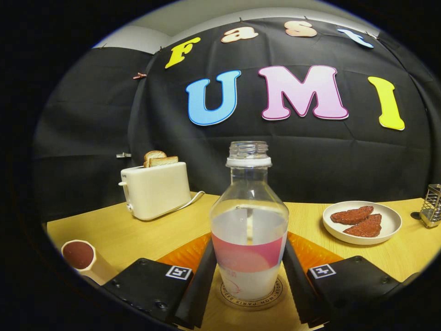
(1) Need depth of the table located at column 137, row 235 from the camera. Measure in millimeters. Don't use digits.
Solution: Three hundred eleven millimetres.
(2) Estimate depth: the point at column 305, row 76. Measure in millimeters. Don't use digits.
Solution: Four hundred thirty-one millimetres.
(3) How much is the distance from the point at column 365, row 112 to the table located at column 137, row 235? Measure in millimeters. Don't use digits.
Solution: Eight hundred seventy-two millimetres.
(4) Estimate the camera's range to the point at column 365, row 112. Measure in millimeters. Don't use digits.
Solution: Three hundred twenty-seven millimetres.
(5) Does the point at column 201, row 139 appear closer to the camera than the point at column 288, row 269 in this picture?
Solution: No.
(6) How long would a straight line from the point at column 201, row 139 to the point at column 236, row 158 be? Measure in millimeters. Don't use digits.
Solution: Six hundred nineteen millimetres.
(7) Distance from the point at column 288, row 269 to the point at column 220, row 124? Measure in millimeters. Don't use digits.
Solution: Six hundred thirty-six millimetres.
(8) Depth estimate for the point at column 220, row 124, please. Measure in millimeters. Don't use digits.
Solution: Six hundred forty millimetres.
